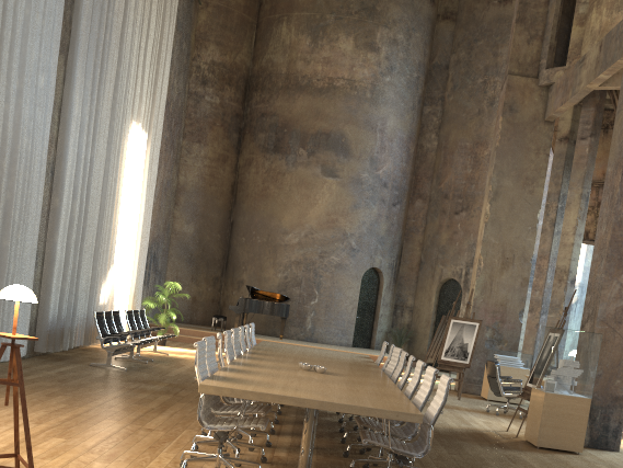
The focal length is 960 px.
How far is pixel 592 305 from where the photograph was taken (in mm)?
13148

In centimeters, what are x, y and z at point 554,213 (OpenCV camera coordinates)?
(520, -43, 2091)

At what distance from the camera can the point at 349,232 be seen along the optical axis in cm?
2657

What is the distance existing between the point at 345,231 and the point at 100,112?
11.0 metres

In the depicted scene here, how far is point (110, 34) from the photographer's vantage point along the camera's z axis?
17032 millimetres

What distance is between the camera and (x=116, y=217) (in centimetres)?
1891

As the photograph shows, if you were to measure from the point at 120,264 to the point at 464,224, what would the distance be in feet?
35.8

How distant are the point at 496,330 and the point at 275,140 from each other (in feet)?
32.1

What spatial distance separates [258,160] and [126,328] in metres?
7.96

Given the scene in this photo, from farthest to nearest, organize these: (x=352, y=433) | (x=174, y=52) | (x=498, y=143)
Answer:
(x=174, y=52) > (x=498, y=143) > (x=352, y=433)

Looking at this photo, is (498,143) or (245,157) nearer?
(498,143)

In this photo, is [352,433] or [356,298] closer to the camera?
[352,433]

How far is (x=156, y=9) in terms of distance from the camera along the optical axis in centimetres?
2051

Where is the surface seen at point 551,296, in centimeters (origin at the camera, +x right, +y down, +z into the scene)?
(476, 123, 1913)

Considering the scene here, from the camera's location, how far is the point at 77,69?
15.2 meters

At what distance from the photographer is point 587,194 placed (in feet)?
62.9

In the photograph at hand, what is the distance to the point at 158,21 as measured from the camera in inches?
821

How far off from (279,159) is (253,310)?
4534 mm

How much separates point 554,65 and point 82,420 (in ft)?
49.8

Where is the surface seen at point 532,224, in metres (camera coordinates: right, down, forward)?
(4.52, -0.19, 19.93)

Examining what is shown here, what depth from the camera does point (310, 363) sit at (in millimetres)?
10608

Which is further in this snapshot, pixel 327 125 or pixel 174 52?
pixel 327 125

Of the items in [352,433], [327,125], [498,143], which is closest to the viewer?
[352,433]
